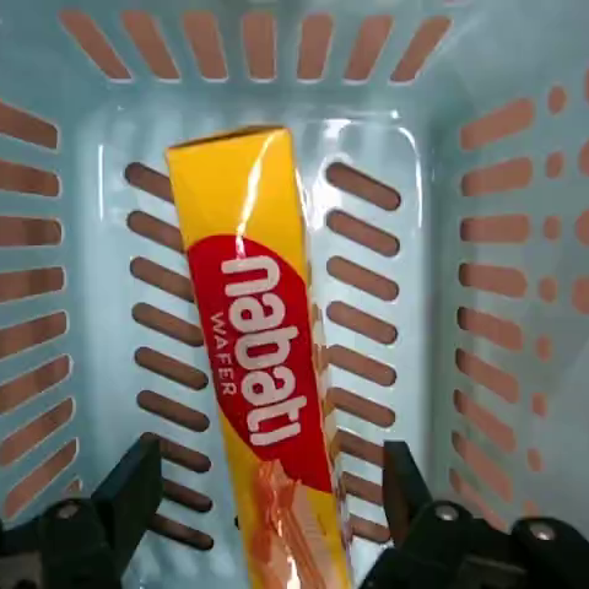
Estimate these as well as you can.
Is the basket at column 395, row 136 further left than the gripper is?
Nope.
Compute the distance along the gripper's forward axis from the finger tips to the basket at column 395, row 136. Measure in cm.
8.3 centimeters.
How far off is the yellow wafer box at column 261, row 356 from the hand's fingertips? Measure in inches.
1.6 inches.
